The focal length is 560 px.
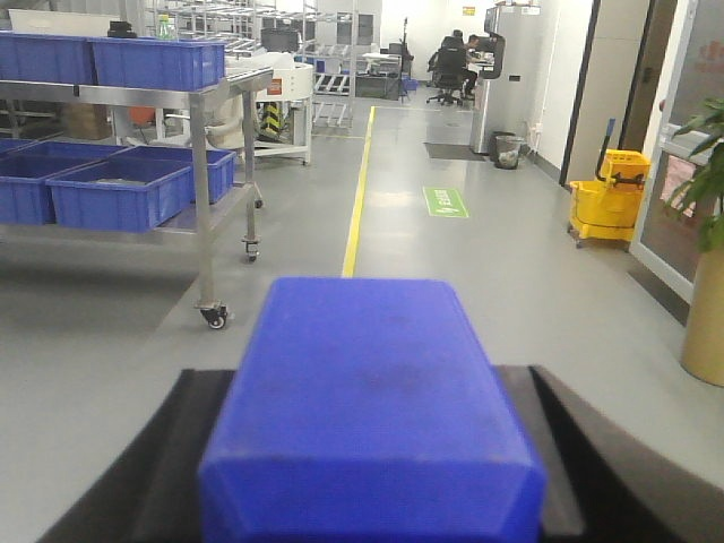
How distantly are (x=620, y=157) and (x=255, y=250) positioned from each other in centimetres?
203.2

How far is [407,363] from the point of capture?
88 mm

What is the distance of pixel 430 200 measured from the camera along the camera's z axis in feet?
12.741

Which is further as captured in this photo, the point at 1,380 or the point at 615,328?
the point at 615,328

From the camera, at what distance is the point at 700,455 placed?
1592mm

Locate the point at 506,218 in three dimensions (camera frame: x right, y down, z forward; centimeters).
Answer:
(92.9, -21.0, 355.8)

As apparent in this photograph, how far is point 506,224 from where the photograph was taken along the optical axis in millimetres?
3463

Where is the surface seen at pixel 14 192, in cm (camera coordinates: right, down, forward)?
(-115.8, -19.7, 187.9)

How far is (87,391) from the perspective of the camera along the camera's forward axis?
1.733 m

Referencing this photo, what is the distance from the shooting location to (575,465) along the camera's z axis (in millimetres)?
85

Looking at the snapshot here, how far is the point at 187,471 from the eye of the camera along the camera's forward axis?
77mm

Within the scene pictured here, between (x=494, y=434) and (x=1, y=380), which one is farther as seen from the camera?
(x=1, y=380)

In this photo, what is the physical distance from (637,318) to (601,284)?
13.37 inches

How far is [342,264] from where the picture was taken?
9.048ft

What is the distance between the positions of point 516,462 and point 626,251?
337.7 cm

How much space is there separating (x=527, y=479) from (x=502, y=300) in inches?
98.06

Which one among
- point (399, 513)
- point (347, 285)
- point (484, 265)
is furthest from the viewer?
point (484, 265)
